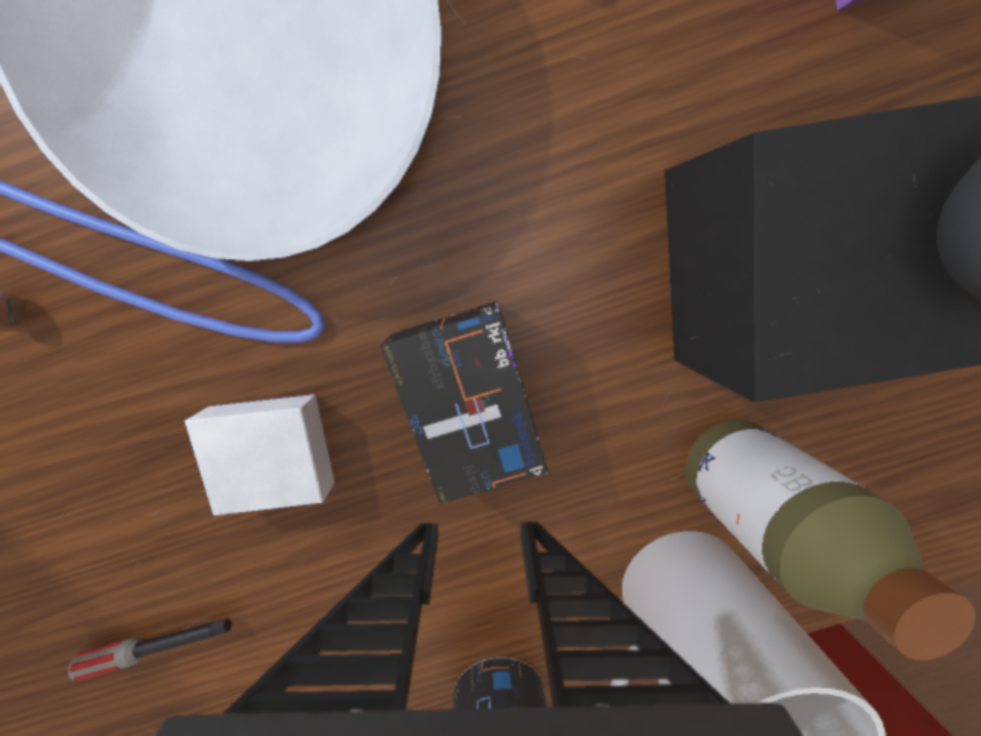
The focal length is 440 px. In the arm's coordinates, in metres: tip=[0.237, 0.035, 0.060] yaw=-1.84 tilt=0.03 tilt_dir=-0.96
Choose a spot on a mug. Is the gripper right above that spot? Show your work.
Mug: at (739, 635)
Going straight down, the gripper lands at: (474, 404)
Offset right in the image ≈ 0.130 m
Offset up in the image ≈ -0.107 m
Image right, in the arm's axes = (cos(yaw), sin(yaw)) = (cos(-1.84), sin(-1.84)) = (-0.266, -0.964)
Image up, in the arm's axes = (-sin(yaw), cos(yaw)) = (0.964, -0.266)
Move = offset right × image right + offset up × image up = 0.130 × (-0.266, -0.964) + (-0.107) × (0.964, -0.266) = (-0.138, -0.097) m
Target = tip + move = (0.237, 0.035) + (-0.138, -0.097) = (0.099, -0.062) m
Distance to move = √((-0.138)² + (-0.097)²) = 0.169 m
Lined up (within 0.02 m)? 0.169 ≥ 0.02, so no
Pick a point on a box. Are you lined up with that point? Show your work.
Box: at (465, 402)
Going straight down, the gripper lands at: (474, 404)
Offset right in the image ≈ -0.005 m
Offset up in the image ≈ 0.002 m
Image right, in the arm's axes = (cos(yaw), sin(yaw)) = (cos(-1.84), sin(-1.84)) = (-0.266, -0.964)
Image up, in the arm's axes = (-sin(yaw), cos(yaw)) = (0.964, -0.266)
Move = offset right × image right + offset up × image up = -0.005 × (-0.266, -0.964) + 0.002 × (0.964, -0.266) = (0.003, 0.004) m
Target = tip + move = (0.237, 0.035) + (0.003, 0.004) = (0.240, 0.039) m
Distance to move = √(0.003² + 0.004²) = 0.005 m
Lined up (within 0.02 m)? 0.005 < 0.02, so yes
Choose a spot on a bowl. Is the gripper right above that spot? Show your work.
Bowl: at (226, 111)
Going straight down, the gripper lands at: (474, 404)
Offset right in the image ≈ -0.122 m
Offset up in the image ≈ 0.144 m
Image right, in the arm's axes = (cos(yaw), sin(yaw)) = (cos(-1.84), sin(-1.84)) = (-0.266, -0.964)
Image up, in the arm's axes = (-sin(yaw), cos(yaw)) = (0.964, -0.266)
Move = offset right × image right + offset up × image up = -0.122 × (-0.266, -0.964) + 0.144 × (0.964, -0.266) = (0.171, 0.079) m
Target = tip + move = (0.237, 0.035) + (0.171, 0.079) = (0.408, 0.114) m
Distance to move = √(0.171² + 0.079²) = 0.188 m
Lined up (within 0.02 m)? 0.188 ≥ 0.02, so no
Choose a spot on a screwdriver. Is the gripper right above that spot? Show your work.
Screwdriver: at (138, 647)
Going straight down, the gripper lands at: (474, 404)
Offset right in the image ≈ -0.220 m
Offset up in the image ≈ -0.173 m
Image right, in the arm's axes = (cos(yaw), sin(yaw)) = (cos(-1.84), sin(-1.84)) = (-0.266, -0.964)
Image up, in the arm's axes = (-sin(yaw), cos(yaw)) = (0.964, -0.266)
Move = offset right × image right + offset up × image up = -0.220 × (-0.266, -0.964) + (-0.173) × (0.964, -0.266) = (-0.108, 0.258) m
Target = tip + move = (0.237, 0.035) + (-0.108, 0.258) = (0.129, 0.293) m
Distance to move = √((-0.108)² + 0.258²) = 0.280 m
Lined up (within 0.02 m)? 0.280 ≥ 0.02, so no
